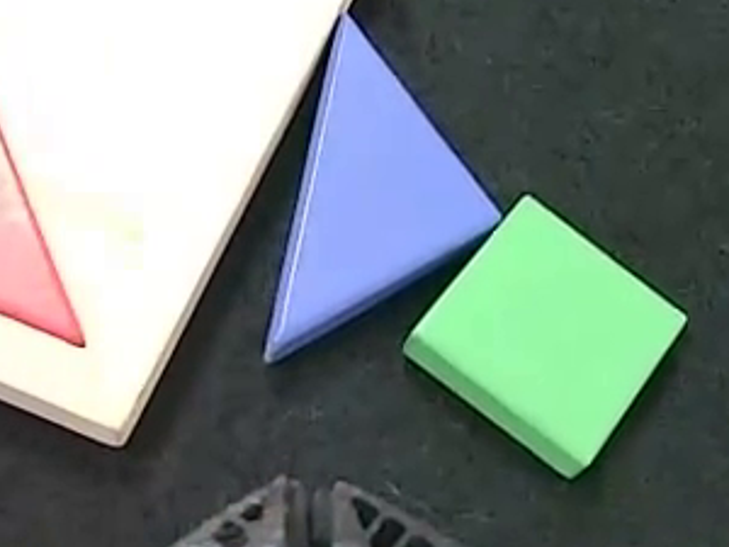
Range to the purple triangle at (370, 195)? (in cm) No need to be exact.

Around 19 centimeters.

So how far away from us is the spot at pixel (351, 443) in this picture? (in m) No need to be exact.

Roughly 0.17 meters from the viewpoint.

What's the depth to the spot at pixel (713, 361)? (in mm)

The camera is 193 millimeters from the spot at pixel (713, 361).

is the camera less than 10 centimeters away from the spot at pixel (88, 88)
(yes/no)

no

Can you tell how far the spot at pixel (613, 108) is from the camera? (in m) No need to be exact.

That's 0.21 meters.

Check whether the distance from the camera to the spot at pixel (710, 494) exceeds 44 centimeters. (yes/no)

no

